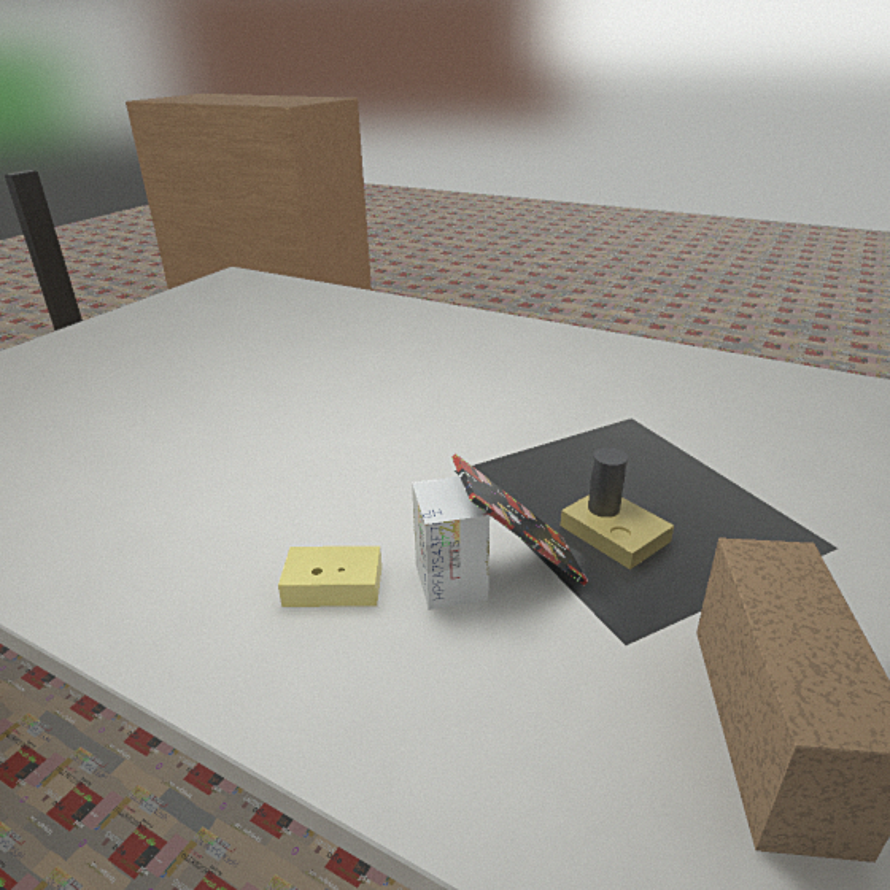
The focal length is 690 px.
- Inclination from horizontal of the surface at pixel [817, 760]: 90°
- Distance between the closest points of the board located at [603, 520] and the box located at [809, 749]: 8.5 centimetres
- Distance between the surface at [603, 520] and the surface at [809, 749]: 31.2 centimetres
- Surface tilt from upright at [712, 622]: 0°
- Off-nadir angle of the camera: 59°
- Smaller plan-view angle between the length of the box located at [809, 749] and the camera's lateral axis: 84°
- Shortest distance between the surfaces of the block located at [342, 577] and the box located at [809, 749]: 26.4 centimetres
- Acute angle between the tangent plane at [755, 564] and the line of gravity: 90°
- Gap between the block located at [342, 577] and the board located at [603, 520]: 18.1 centimetres
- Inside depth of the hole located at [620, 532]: 0.3 centimetres
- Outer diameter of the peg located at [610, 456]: 3.1 centimetres
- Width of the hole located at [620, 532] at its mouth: 1.9 centimetres
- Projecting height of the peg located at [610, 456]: 6.0 centimetres
